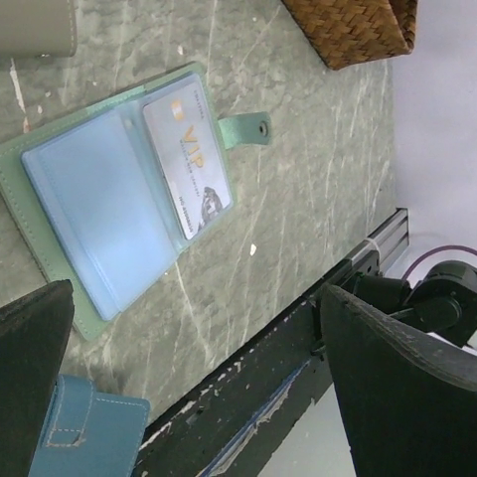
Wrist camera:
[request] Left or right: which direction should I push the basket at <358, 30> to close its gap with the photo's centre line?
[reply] left
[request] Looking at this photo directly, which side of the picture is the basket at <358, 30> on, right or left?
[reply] right
